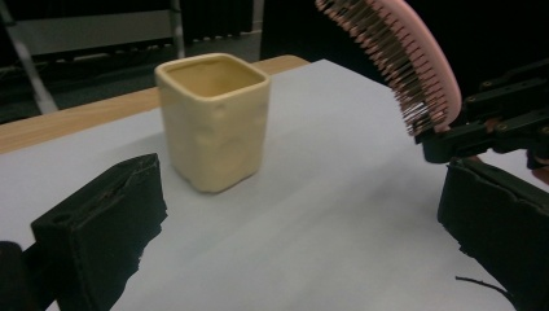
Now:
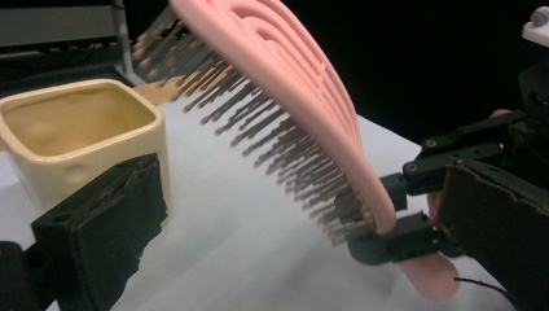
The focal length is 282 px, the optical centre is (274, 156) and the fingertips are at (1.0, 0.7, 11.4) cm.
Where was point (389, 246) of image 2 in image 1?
[453, 145]
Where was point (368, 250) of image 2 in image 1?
[438, 150]
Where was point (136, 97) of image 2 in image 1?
[246, 65]
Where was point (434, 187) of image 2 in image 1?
[488, 115]
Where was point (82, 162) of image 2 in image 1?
[224, 103]
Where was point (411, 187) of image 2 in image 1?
[470, 114]
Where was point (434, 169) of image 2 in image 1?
[490, 98]
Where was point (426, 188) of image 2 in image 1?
[482, 115]
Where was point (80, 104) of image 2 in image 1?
[204, 72]
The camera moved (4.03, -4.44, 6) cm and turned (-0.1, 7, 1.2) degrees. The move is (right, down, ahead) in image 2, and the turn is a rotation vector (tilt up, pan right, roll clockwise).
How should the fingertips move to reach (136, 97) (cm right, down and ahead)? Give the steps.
Match in image 1: (246, 65)
Lens distortion: small
With the camera's turn undone = (246, 65) rotated by (0.1, -7, -1.2) degrees = (209, 64)
Parallax in x = 209 - 136 = 73 px
Pixels from centre = 209 - 274 = -65 px
Depth = (focal length * move right - pixels from centre * move ahead) / parallax = (282 * 4.03 - (-65) * 6) / 73 = (1136.46 - (-390)) / 73 = 1526.46 / 73 = 20.9 cm
Right of the camera = (x - centre x) * depth / focal length = (136 - 274) * 20.9 / 282 = -10.2 cm
Down from the camera = (y - centre y) * depth / focal length = (97 - 156) * 20.9 / 282 = -4.4 cm
From the fingertips = (right, down, depth) - fingertips = (-10.2, -4.4, 20.9) - (1.0, 0.7, 11.4) = (-11.2, -5.1, 9.5) cm
Is that point where the fingertips would close? no
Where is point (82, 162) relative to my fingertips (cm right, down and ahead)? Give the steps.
Match in image 1: (224, 103)
Lens distortion: small
With the camera's turn undone = (224, 103) rotated by (0.1, -7, -1.2) degrees = (186, 102)
Parallax in x = 186 - 82 = 104 px
Pixels from centre = 186 - 274 = -88 px
Depth = (focal length * move right - pixels from centre * move ahead) / parallax = (282 * 4.03 - (-88) * 6) / 104 = (1136.46 - (-528)) / 104 = 1664.46 / 104 = 16.0 cm
Right of the camera = (x - centre x) * depth / focal length = (82 - 274) * 16.0 / 282 = -10.9 cm
Down from the camera = (y - centre y) * depth / focal length = (162 - 156) * 16.0 / 282 = 0.3 cm
From the fingertips = (right, down, depth) - fingertips = (-10.9, 0.3, 16.0) - (1.0, 0.7, 11.4) = (-11.9, -0.4, 4.6) cm
Is that point where the fingertips would close? no
